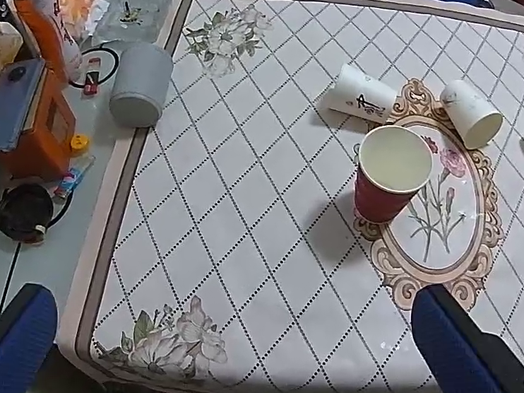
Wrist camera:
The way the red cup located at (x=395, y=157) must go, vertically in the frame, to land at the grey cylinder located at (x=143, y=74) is up.
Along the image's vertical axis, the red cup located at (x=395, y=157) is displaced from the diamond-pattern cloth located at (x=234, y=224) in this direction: up.
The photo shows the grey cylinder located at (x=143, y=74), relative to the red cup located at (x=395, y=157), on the left.
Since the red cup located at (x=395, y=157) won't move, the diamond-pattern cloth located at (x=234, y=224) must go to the right in the image to meet it.
